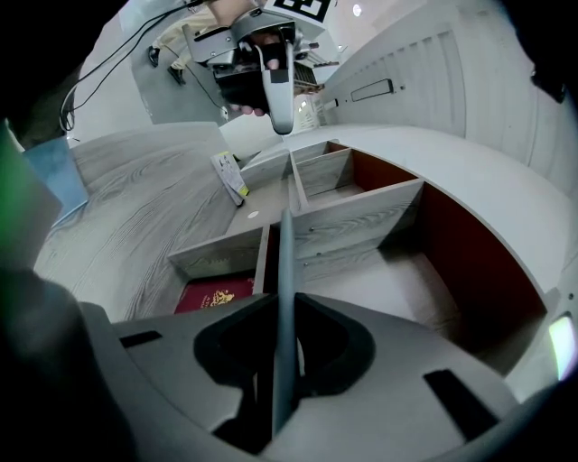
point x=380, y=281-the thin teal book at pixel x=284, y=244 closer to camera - The thin teal book at pixel x=284, y=244
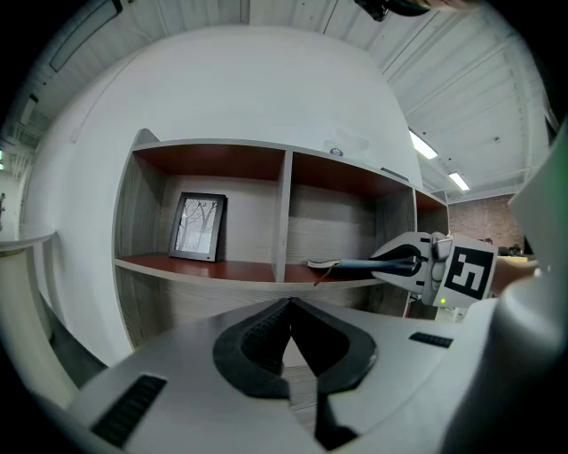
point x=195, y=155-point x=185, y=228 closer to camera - Point x=195, y=155
